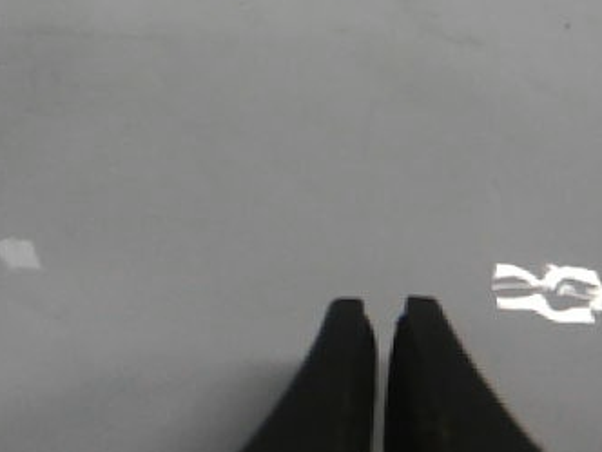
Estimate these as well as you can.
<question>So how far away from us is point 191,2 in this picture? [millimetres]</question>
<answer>153 millimetres</answer>
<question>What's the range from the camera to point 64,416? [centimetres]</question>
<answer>15.8 centimetres</answer>
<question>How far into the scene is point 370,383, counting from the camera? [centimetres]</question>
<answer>9.7 centimetres</answer>
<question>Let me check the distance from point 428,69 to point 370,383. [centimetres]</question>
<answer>6.7 centimetres</answer>
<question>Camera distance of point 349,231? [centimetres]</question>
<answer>15.0 centimetres</answer>
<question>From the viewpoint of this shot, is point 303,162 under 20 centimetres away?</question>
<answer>yes</answer>
